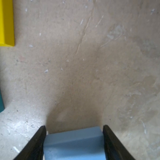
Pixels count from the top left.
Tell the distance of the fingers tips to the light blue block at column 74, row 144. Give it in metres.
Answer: 0.013 metres
